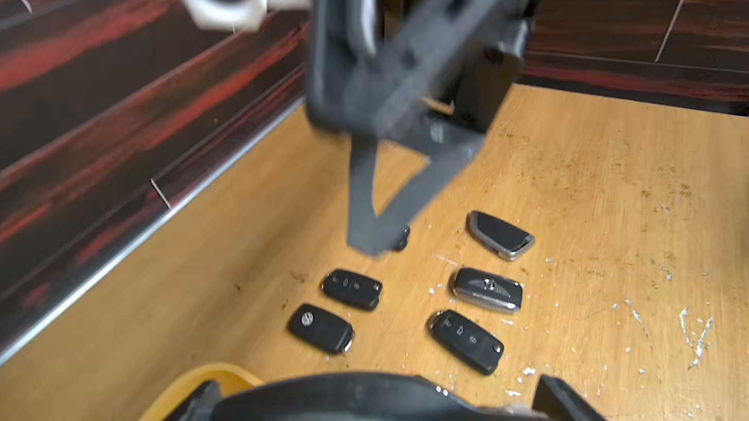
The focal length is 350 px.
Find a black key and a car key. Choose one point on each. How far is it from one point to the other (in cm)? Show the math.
Black key: at (347, 286), depth ≈ 37.7 cm
Car key: at (456, 331), depth ≈ 32.9 cm
Difference across the image ≈ 11.1 cm
Depth difference = 37.7 - 32.9 = 4.8 cm
Distance = sqrt(difference across the image^2 + depth difference^2) = sqrt(11.1^2 + 4.8^2) = 12.1 cm
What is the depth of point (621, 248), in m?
0.384
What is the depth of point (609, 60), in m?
0.577
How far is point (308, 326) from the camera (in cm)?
35.1
